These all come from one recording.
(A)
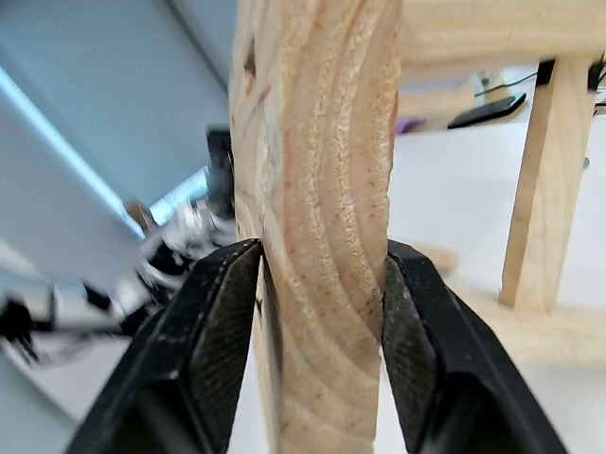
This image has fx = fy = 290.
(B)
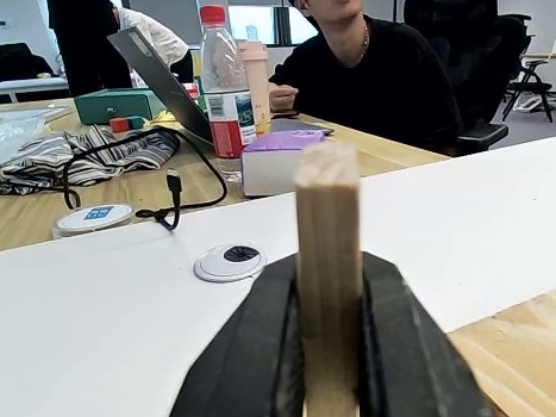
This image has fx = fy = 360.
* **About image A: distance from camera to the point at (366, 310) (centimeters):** 7.6
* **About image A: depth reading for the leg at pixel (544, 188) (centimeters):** 14.2
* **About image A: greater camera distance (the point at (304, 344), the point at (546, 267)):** point at (546, 267)
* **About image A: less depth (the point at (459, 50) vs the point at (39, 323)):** point at (459, 50)
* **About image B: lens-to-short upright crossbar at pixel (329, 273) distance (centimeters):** 6.8
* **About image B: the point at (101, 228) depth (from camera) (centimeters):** 35.2
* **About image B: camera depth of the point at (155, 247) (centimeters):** 28.3
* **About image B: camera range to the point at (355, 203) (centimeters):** 6.4
